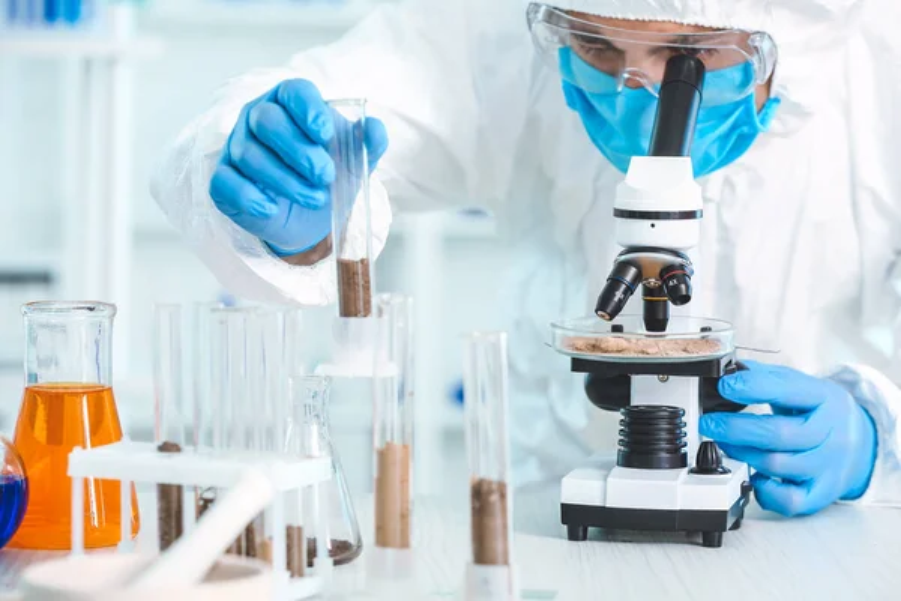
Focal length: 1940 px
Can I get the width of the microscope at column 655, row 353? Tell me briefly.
About 9.7 cm across.
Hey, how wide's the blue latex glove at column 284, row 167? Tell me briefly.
I'd say 9.2 cm.
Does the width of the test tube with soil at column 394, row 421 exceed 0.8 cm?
yes
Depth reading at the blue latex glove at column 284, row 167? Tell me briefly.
Around 110.8 cm.
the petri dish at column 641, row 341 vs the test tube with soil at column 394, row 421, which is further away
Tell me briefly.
The petri dish is the farther one.
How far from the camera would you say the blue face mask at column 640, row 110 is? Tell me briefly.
Looks like 119.3 cm.
